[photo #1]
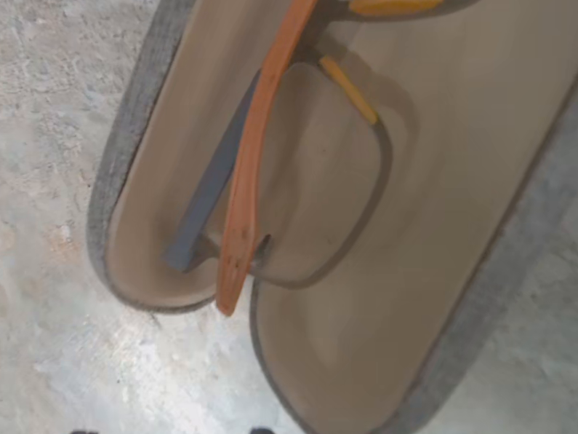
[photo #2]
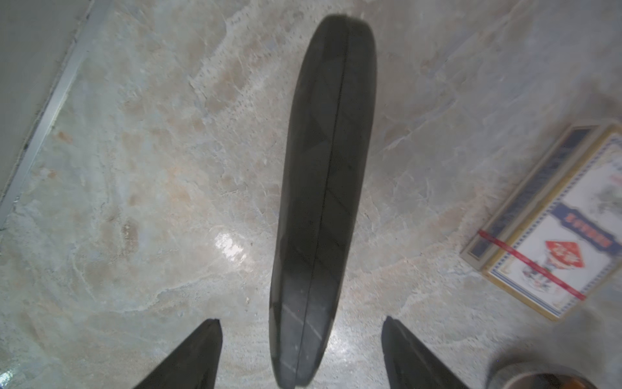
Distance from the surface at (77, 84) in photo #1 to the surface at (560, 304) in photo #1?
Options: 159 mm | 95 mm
159 mm
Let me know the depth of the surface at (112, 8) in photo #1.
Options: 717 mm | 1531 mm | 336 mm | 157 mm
157 mm
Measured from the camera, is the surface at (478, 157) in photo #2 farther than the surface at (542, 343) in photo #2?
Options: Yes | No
No
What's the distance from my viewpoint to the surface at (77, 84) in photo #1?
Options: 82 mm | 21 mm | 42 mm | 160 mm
160 mm
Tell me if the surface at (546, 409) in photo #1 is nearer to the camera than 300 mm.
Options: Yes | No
Yes
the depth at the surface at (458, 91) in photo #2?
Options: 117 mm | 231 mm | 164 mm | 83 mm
117 mm
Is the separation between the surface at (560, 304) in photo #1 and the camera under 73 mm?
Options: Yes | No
No
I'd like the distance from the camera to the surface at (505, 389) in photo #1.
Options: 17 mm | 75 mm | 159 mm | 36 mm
159 mm
